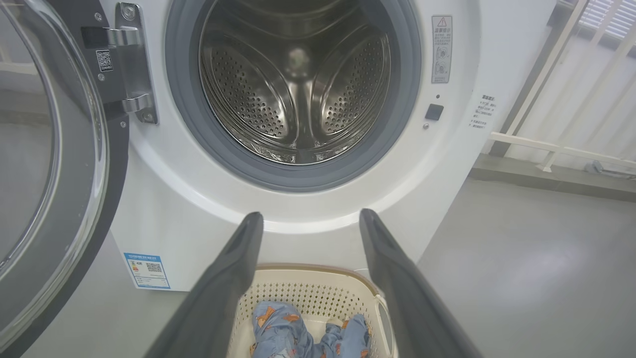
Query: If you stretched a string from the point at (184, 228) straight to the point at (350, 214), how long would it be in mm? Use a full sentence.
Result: The actual distance between the point at (184, 228) and the point at (350, 214) is close to 294 mm.
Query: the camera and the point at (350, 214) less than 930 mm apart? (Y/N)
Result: Y
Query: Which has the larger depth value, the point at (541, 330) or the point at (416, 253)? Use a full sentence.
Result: Of the pair the point at (541, 330) and the point at (416, 253), the one farther out is the point at (541, 330).
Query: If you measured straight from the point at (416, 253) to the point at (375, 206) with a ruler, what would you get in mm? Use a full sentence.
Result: The straight-line distance between the point at (416, 253) and the point at (375, 206) is 160 mm.
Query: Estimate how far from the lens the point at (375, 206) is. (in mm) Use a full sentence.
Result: From where the picture was taken, the point at (375, 206) is about 435 mm away.
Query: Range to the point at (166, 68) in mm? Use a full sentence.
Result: The point at (166, 68) has a depth from the camera of 302 mm.
